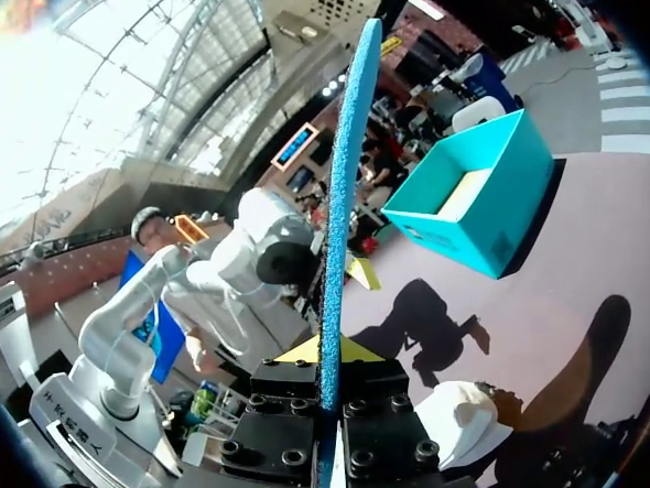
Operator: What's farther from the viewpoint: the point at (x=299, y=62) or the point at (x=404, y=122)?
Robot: The point at (x=299, y=62)
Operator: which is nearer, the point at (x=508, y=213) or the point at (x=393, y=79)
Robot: The point at (x=508, y=213)
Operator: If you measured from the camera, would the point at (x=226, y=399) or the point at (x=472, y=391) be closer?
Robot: The point at (x=472, y=391)
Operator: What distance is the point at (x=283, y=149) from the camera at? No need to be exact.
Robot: ~6.7m
